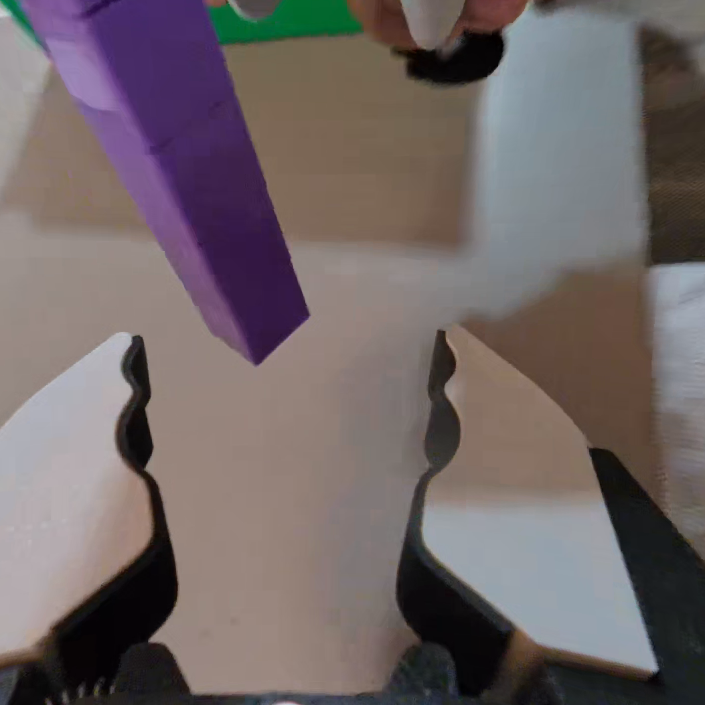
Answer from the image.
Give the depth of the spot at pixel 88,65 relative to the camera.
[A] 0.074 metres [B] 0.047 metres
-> A
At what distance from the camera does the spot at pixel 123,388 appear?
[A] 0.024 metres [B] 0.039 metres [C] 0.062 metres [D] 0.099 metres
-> D
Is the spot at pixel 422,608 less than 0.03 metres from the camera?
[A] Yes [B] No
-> B
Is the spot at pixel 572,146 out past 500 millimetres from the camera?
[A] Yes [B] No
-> B
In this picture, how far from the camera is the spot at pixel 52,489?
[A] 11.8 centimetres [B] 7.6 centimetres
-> B
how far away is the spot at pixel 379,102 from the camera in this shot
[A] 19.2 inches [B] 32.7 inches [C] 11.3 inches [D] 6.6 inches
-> C
